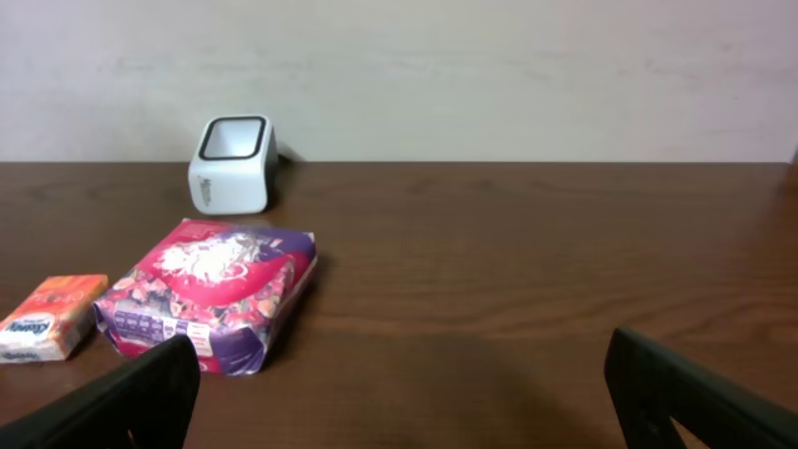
Along the gripper's pointing direction, how far is the fingertip plane from the orange-and-white packet @ [48, 324]? (in inches) Format: JSON -> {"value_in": 6.4}
How far apart sideways are the gripper tips and the orange-and-white packet @ [48, 324], and in what direction? (in inches) Format: JSON Count right as positive. -> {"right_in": -10.1}
